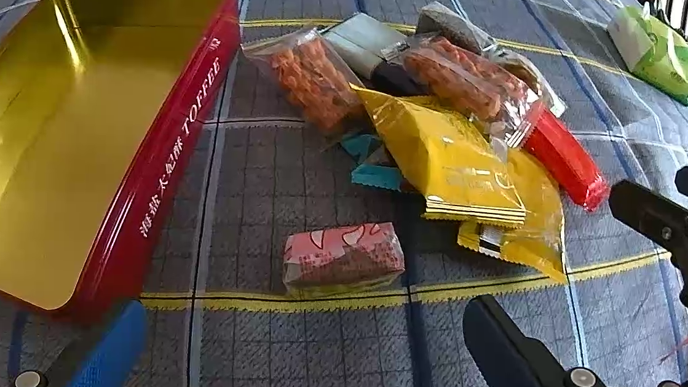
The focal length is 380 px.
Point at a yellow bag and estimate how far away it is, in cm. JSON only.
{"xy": [538, 243], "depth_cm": 17.1}
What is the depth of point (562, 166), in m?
0.20
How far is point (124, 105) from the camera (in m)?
0.23
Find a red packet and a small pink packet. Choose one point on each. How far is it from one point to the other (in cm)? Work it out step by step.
Red packet: pixel (551, 144), depth ≈ 20.2 cm
Small pink packet: pixel (332, 260), depth ≈ 15.1 cm
Offset in the image plane ≈ 15.5 cm
Depth offset = 20.2 - 15.1 = 5.1 cm
Total distance = √(offset in the image plane² + depth offset²) = √(15.5² + 5.1²) = 16.3 cm
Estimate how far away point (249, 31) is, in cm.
27.8
